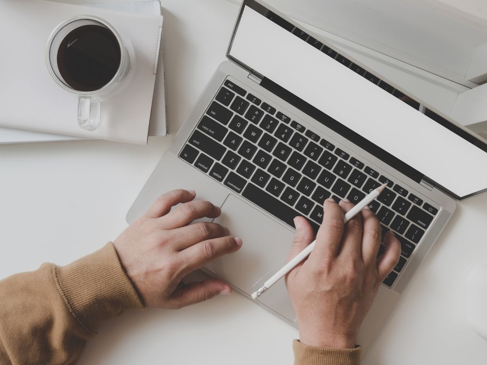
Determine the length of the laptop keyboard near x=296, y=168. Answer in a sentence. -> Physically, the laptop keyboard near x=296, y=168 is about 0.272 metres in length.
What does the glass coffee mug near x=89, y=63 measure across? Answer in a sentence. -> The glass coffee mug near x=89, y=63 has a width of 0.087 metres.
